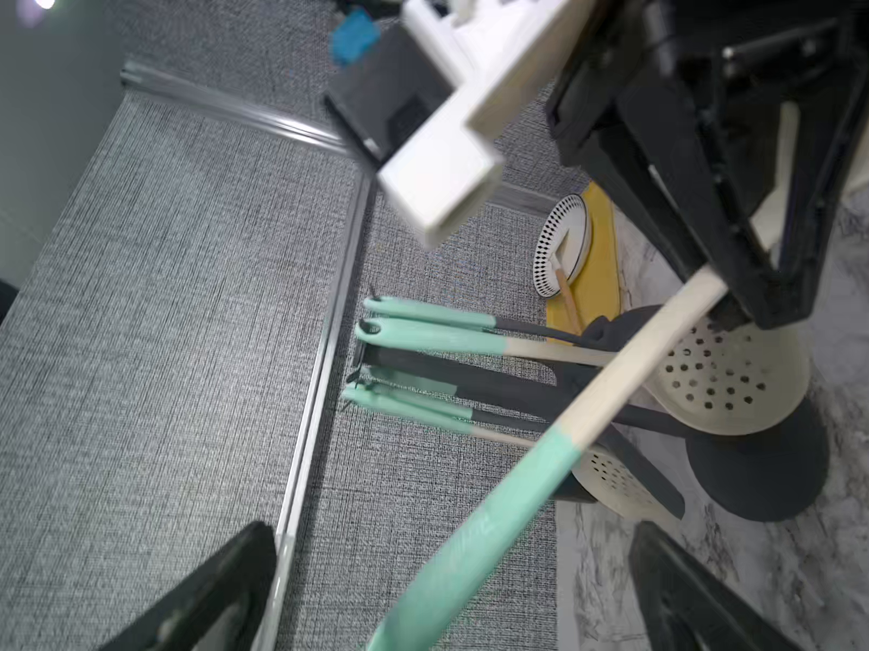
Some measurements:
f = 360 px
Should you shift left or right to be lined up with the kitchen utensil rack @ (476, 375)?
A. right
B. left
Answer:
A. right
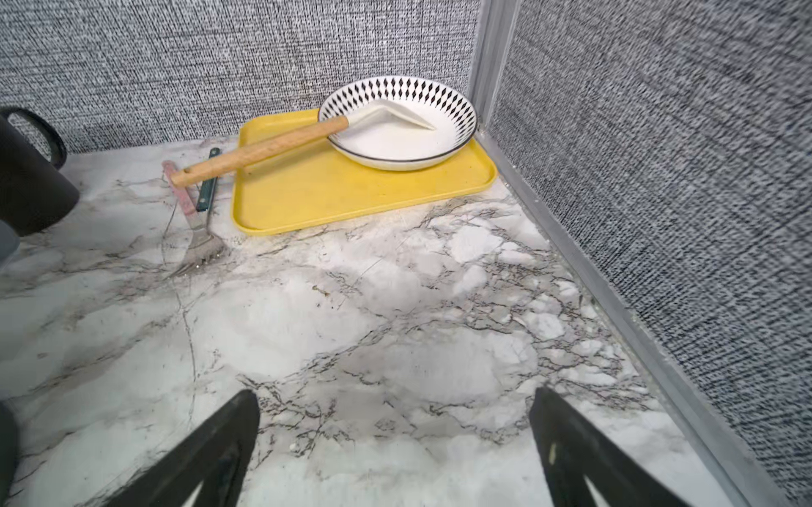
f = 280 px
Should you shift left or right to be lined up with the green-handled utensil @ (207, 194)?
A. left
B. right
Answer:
A. left
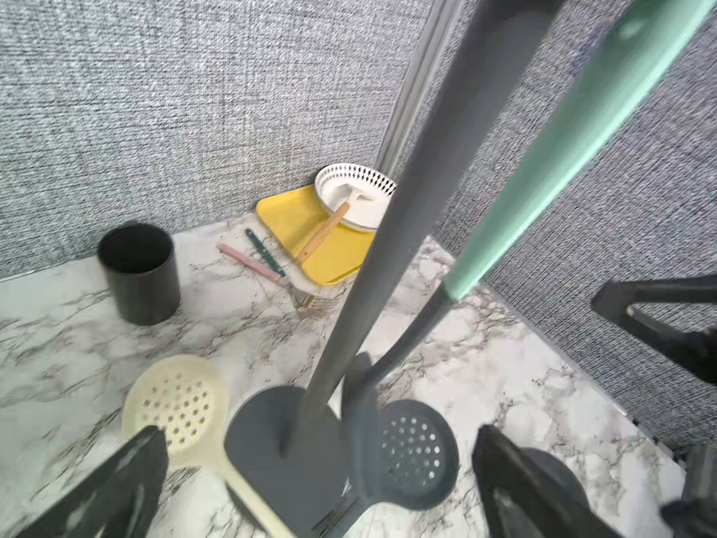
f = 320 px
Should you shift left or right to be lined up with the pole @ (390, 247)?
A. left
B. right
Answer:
B. right
